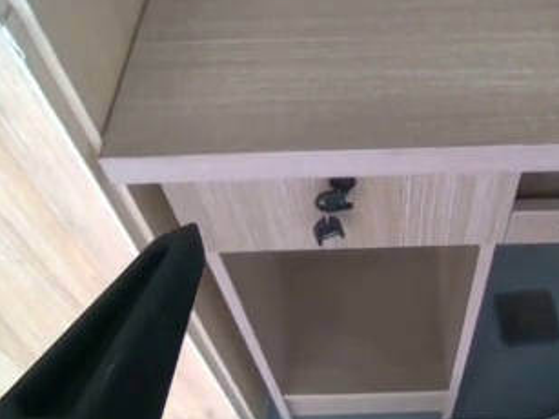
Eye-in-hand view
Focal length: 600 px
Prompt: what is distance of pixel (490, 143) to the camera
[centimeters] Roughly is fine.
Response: 42 centimeters from the camera.

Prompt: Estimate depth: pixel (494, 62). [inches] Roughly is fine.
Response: Maybe 19 inches.

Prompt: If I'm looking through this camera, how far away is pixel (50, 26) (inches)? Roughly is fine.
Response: About 17 inches.

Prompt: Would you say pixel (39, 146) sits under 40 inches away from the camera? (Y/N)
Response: Y

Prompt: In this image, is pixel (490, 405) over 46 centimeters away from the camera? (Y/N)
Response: Y

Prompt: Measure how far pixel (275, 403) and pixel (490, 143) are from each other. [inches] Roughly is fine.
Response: The distance is about 29 inches.

